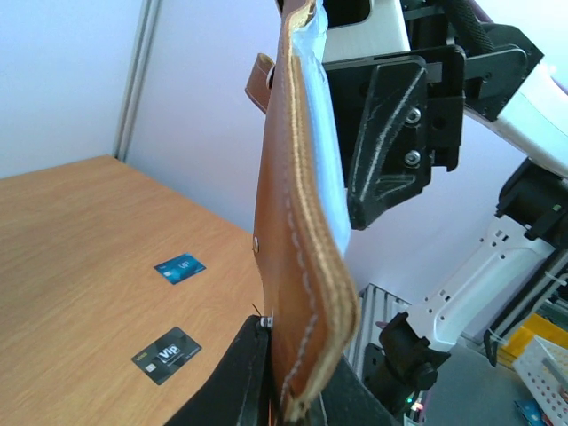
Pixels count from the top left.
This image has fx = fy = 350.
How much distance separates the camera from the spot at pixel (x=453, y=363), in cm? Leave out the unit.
69.6
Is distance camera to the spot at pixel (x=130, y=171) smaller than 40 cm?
No
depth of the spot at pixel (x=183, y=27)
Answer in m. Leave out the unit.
0.769
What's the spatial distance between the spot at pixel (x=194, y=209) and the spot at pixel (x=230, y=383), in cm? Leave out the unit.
78.9
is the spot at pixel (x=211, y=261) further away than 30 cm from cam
Yes
